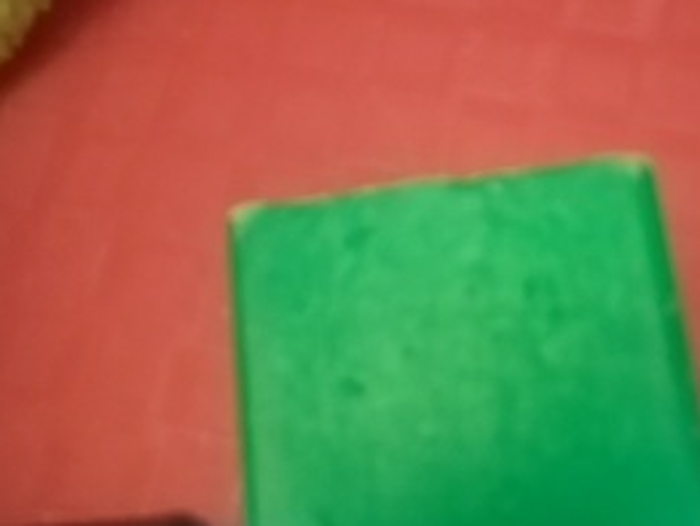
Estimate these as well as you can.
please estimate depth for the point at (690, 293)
69 millimeters.
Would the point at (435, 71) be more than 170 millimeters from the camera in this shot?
No.
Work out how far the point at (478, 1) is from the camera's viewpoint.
80 millimeters.
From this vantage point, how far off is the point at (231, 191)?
78 millimeters.
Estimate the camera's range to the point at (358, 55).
80 millimeters.
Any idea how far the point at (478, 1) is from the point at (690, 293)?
33 millimeters.
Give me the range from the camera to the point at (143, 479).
72 millimeters.
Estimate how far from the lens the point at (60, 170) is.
81 millimeters.
